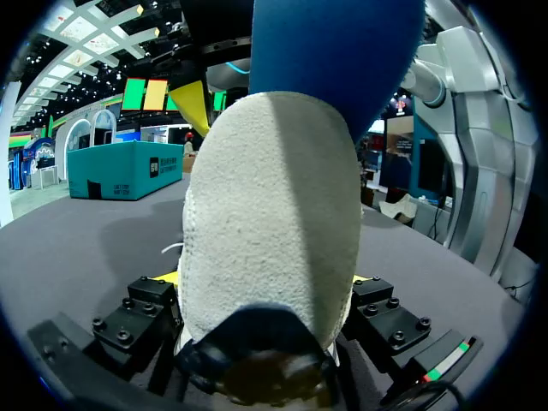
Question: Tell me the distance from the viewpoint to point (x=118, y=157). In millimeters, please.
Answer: Looks like 304 mm.

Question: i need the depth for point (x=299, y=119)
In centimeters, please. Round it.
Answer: Roughly 5 cm from the viewpoint.

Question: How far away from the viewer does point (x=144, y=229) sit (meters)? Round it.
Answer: Looks like 0.22 m.

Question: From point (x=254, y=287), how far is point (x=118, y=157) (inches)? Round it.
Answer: Roughly 18 in in a straight line.

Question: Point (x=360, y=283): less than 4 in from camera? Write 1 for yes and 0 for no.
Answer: 1

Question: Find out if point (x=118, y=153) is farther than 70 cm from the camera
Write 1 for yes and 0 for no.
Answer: 0

